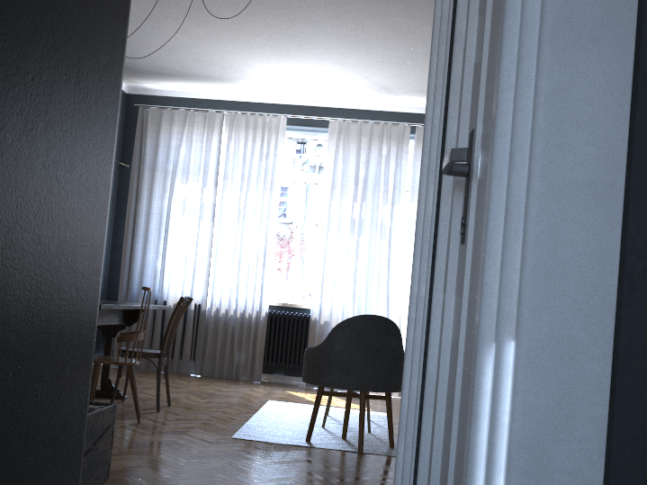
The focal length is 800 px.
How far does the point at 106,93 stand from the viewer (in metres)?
2.73

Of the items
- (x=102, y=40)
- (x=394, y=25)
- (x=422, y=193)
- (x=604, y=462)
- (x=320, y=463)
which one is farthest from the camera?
(x=394, y=25)

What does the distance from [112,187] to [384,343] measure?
4697 mm

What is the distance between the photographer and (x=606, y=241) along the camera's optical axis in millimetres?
659

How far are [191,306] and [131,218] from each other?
1137mm

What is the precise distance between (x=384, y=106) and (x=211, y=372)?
3318mm

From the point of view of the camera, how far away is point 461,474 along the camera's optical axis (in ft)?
4.27

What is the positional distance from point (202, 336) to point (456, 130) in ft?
22.5

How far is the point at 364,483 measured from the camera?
3827 mm

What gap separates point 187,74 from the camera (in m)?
7.89

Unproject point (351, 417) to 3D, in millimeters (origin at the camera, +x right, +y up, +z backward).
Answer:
(212, -1345, -6100)

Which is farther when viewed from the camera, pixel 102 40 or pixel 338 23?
pixel 338 23

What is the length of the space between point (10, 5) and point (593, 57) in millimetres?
1698

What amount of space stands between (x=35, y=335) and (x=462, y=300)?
54.8 inches

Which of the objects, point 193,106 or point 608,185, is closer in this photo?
point 608,185

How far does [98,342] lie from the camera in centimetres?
837

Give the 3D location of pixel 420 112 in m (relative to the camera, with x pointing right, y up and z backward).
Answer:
(1.01, 1.36, -8.47)

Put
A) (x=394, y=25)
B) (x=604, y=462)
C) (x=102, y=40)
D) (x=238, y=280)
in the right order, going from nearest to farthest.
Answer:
(x=604, y=462) < (x=102, y=40) < (x=394, y=25) < (x=238, y=280)

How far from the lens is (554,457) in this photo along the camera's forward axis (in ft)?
2.12

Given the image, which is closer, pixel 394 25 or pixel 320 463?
pixel 320 463

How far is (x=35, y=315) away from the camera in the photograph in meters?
2.27

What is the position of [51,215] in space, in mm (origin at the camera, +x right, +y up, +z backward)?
(-808, 80, -2336)

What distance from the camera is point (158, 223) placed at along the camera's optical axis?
8311 millimetres
